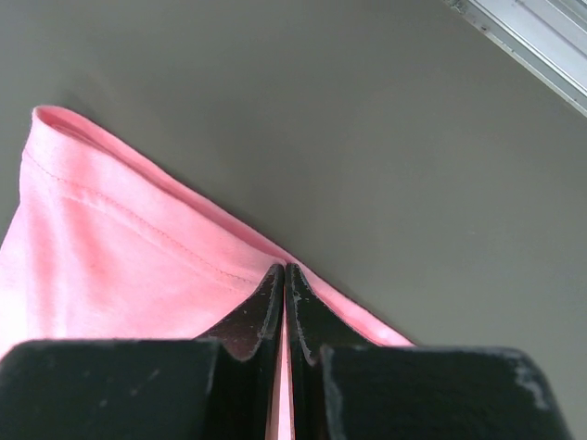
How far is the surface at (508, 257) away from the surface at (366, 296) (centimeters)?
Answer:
Approx. 5.7 centimeters
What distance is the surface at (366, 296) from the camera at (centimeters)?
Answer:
Approx. 15.2 centimeters
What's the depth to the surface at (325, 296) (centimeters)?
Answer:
Approx. 15.1 centimeters
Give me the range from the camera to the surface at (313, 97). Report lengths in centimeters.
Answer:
Approx. 13.9 centimeters
